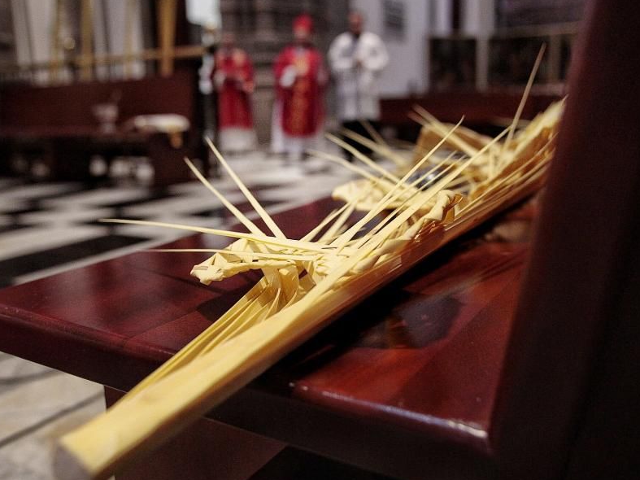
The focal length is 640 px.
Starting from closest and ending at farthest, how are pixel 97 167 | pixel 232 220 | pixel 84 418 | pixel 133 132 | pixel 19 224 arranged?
pixel 232 220 < pixel 84 418 < pixel 19 224 < pixel 133 132 < pixel 97 167

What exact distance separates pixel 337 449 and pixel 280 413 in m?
0.04

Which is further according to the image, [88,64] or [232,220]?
[88,64]

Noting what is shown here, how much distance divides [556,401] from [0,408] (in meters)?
1.26

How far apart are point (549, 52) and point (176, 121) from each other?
8205mm

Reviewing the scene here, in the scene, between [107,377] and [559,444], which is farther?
[107,377]

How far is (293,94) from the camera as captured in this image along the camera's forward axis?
297 inches

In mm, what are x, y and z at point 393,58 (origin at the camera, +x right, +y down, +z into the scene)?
(1265, -3144, 11176)

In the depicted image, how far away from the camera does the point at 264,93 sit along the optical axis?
8692 millimetres

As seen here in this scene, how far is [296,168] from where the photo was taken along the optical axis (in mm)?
6052

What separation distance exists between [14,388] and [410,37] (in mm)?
11418

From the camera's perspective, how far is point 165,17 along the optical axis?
6.41 metres

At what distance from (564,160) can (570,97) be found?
0.02 m

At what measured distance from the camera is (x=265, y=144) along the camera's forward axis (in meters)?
9.04

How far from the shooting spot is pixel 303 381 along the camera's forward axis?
1.23ft

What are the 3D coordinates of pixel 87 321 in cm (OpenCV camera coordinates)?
(-18, 6, 49)

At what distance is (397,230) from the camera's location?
0.47 metres

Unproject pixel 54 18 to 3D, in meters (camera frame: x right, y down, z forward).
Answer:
(-3.14, -2.61, 7.55)

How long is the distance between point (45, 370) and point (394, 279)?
1.18m

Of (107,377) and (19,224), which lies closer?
(107,377)

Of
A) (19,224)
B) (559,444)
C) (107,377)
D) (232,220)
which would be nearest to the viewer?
(559,444)

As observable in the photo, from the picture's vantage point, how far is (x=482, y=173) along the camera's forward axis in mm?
806

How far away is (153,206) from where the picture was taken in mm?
3892
